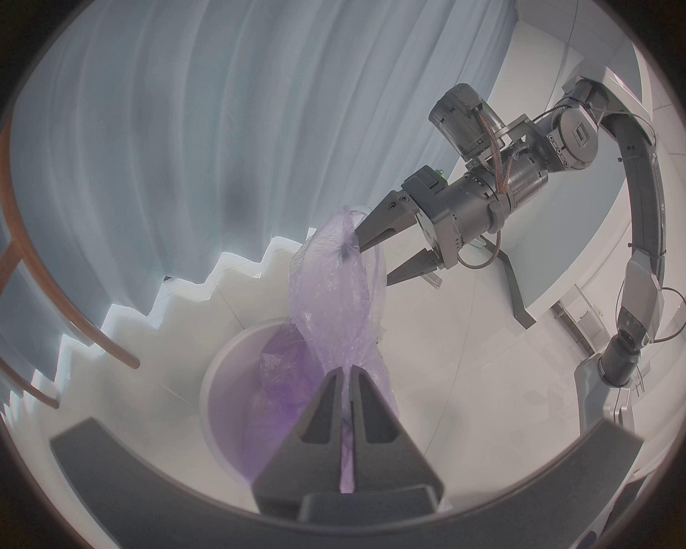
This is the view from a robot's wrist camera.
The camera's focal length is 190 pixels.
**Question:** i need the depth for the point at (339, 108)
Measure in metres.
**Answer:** 0.423 metres.

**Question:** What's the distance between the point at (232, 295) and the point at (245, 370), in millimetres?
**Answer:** 334 millimetres.

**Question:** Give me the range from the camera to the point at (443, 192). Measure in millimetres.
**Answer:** 145 millimetres.

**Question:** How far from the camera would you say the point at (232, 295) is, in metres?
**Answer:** 0.513 metres.

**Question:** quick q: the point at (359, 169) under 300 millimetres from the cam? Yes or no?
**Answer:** No.

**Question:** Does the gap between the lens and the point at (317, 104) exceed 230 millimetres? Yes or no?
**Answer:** Yes.

